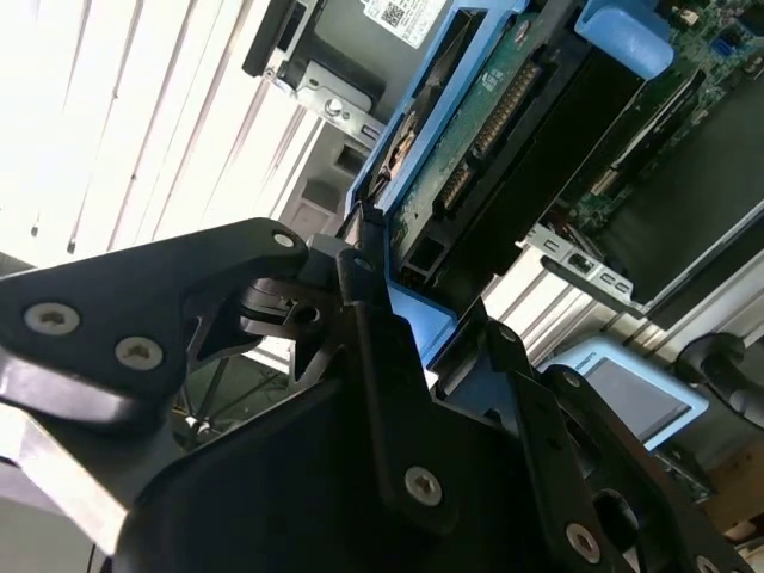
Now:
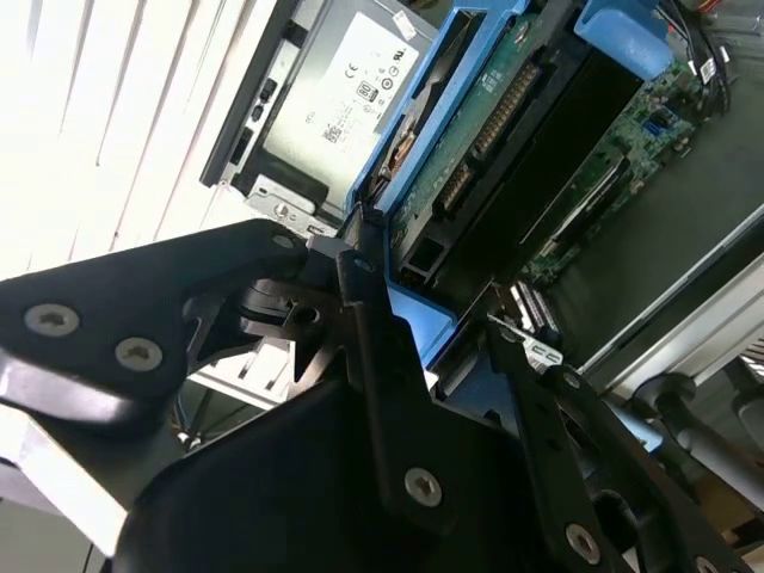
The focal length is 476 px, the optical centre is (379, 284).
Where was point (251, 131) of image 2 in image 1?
[303, 8]
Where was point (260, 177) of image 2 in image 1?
[311, 65]
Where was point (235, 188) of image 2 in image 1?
[282, 79]
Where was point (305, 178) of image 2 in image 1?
[360, 70]
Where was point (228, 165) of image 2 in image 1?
[275, 51]
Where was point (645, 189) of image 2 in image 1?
[708, 120]
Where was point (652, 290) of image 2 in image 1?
[733, 212]
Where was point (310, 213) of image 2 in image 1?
[366, 110]
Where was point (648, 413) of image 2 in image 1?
[693, 377]
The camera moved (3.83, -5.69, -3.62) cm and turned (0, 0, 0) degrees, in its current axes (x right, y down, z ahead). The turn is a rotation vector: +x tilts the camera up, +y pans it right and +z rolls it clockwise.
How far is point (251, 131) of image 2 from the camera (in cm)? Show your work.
In image 1: (303, 8)
Lens distortion: small
Corrected for the turn = (303, 8) rotated by (0, 0, 0) degrees = (303, 8)
Disparity in y = 8 - 131 = -123 px
Pixels from centre = 8 - 284 = -276 px
Depth = (focal length * move down - pixels from centre * move ahead) / disparity = (476 * (-5.69) - (-276) * (-3.62)) / (-123) = (-2708.44 - 999.12) / (-123) = -3707.56 / (-123) = 30.1 cm
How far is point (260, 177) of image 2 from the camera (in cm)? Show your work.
In image 1: (311, 65)
Lens distortion: small
Corrected for the turn = (311, 65) rotated by (0, 0, 0) degrees = (311, 65)
Disparity in y = 65 - 177 = -112 px
Pixels from centre = 65 - 284 = -219 px
Depth = (focal length * move down - pixels from centre * move ahead) / disparity = (476 * (-5.69) - (-219) * (-3.62)) / (-112) = (-2708.44 - 792.78) / (-112) = -3501.22 / (-112) = 31.3 cm
